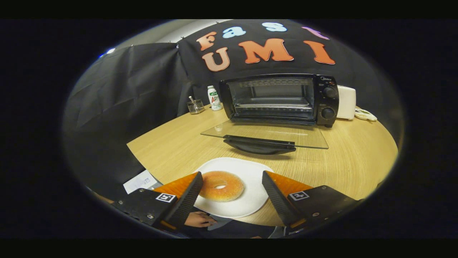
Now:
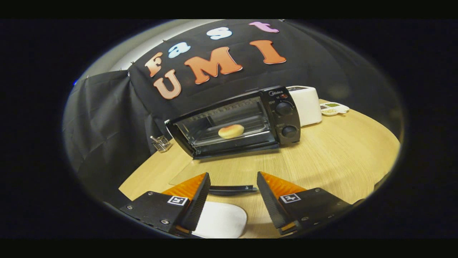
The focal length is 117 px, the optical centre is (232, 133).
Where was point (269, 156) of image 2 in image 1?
[304, 131]
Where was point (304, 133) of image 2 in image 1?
[337, 124]
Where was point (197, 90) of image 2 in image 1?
[245, 68]
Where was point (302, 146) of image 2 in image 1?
[333, 132]
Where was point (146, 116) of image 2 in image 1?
[185, 83]
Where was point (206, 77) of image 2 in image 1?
[257, 59]
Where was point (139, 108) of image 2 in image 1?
[181, 73]
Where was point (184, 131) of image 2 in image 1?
[232, 92]
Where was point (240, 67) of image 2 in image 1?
[292, 58]
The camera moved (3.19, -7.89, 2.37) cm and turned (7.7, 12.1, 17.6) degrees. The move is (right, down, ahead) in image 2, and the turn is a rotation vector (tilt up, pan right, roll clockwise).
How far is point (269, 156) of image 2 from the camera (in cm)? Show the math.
Same point in image 1: (304, 131)
Lens distortion: too large to triangulate
Depth by eye ≈ 27.0 cm
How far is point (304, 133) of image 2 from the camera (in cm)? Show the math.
Same point in image 1: (337, 124)
Lens distortion: too large to triangulate
Depth by eye ≈ 28.5 cm
